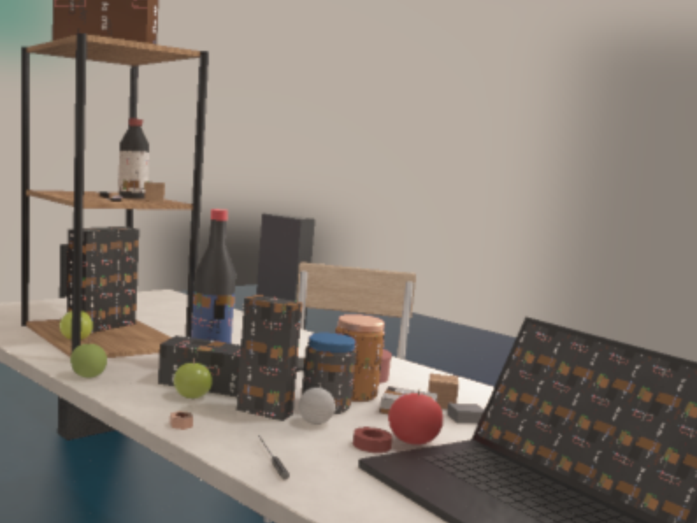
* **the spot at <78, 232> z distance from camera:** 133 centimetres
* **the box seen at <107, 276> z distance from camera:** 157 centimetres
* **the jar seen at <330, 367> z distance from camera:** 121 centimetres
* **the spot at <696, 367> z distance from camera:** 98 centimetres
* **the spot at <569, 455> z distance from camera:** 104 centimetres
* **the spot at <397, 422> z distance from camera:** 111 centimetres
